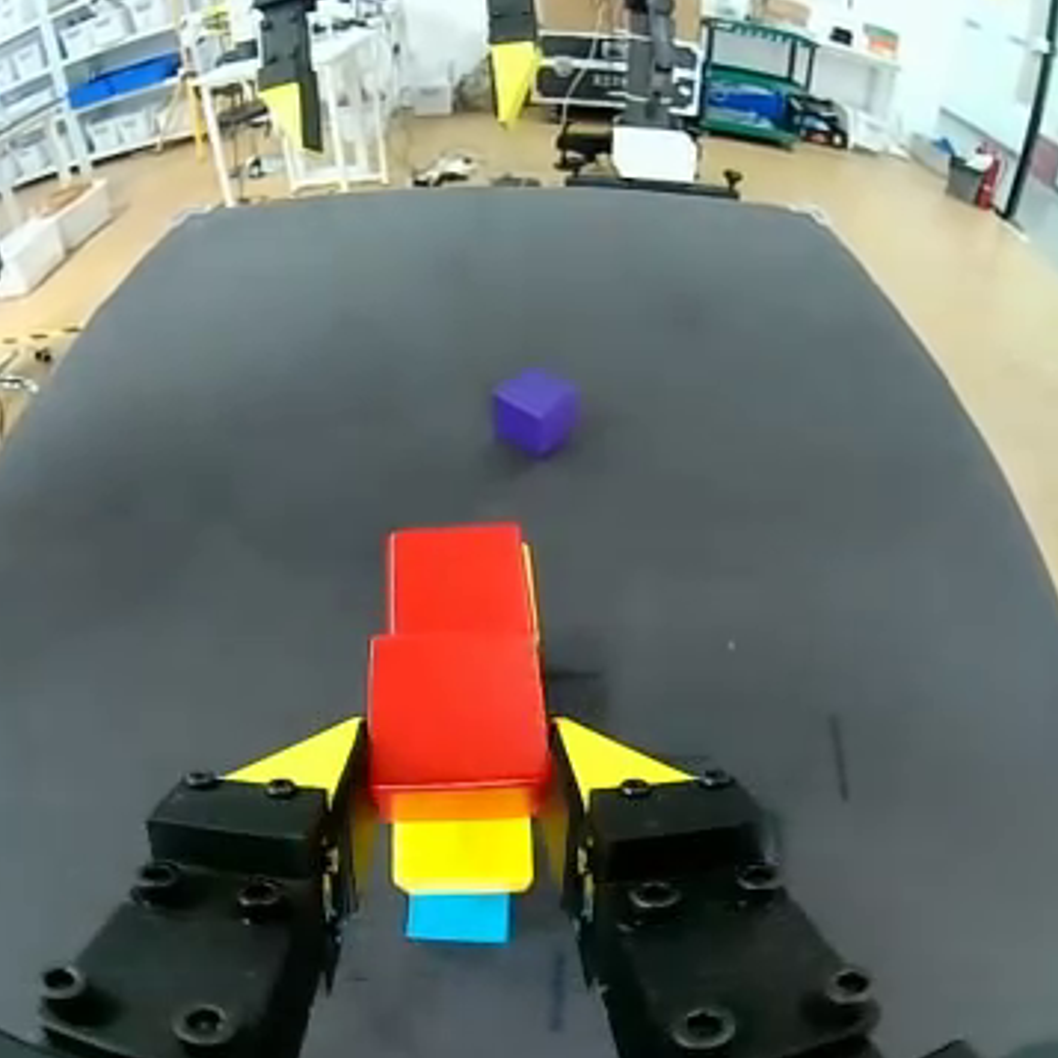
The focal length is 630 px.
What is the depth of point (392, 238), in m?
0.489
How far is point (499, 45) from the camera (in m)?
0.212
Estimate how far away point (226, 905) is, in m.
0.060
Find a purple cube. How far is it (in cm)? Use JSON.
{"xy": [537, 404], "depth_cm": 30.4}
